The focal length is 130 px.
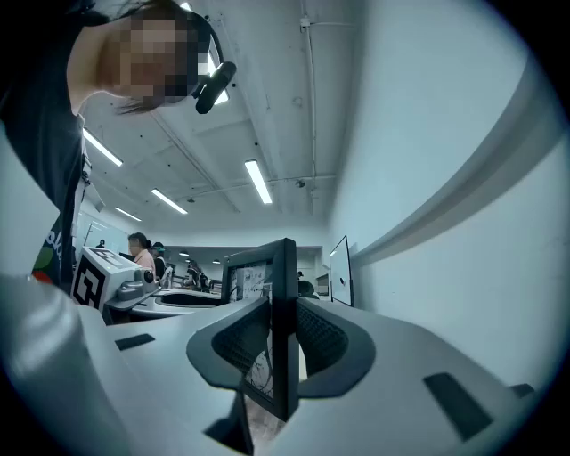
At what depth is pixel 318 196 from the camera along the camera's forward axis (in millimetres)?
3172

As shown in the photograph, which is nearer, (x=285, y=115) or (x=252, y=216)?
(x=285, y=115)

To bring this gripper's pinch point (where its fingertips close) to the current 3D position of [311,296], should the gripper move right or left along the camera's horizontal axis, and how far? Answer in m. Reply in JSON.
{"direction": "right", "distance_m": 0.300}

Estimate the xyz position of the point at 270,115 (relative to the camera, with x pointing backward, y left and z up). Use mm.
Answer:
(-1631, 174, 1708)

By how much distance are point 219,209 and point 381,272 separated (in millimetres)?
4831

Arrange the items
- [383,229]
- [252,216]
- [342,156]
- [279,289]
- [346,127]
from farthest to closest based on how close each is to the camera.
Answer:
[252,216] > [342,156] > [346,127] > [383,229] > [279,289]

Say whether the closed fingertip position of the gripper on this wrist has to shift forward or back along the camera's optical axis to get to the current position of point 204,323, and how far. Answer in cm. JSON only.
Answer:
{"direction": "back", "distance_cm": 5.2}

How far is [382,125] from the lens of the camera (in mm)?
743

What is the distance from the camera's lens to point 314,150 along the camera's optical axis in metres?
1.834

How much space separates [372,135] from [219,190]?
3.037 meters

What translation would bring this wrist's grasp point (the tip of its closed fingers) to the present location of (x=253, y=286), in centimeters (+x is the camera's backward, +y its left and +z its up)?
(-0.7, 1.9, 0.3)

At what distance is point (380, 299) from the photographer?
119.2cm

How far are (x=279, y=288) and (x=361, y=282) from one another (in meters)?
2.217

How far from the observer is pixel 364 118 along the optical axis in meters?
0.973

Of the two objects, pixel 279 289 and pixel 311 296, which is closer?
pixel 279 289

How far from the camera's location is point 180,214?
16.201 ft

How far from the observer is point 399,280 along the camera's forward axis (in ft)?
2.981

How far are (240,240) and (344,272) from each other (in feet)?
10.941

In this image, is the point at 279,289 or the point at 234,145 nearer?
the point at 279,289

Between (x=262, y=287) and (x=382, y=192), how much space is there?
1.263m

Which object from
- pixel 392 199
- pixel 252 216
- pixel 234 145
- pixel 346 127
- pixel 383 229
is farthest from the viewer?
pixel 252 216

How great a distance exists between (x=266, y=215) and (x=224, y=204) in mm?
1448

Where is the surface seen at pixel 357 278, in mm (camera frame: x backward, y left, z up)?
(-1968, -1239, -788)

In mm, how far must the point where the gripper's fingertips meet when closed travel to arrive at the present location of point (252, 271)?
28

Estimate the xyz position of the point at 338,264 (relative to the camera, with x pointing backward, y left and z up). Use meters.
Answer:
(-2.047, -0.921, -0.562)

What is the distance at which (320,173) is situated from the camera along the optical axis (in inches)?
96.47

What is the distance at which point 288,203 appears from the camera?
3.763 meters
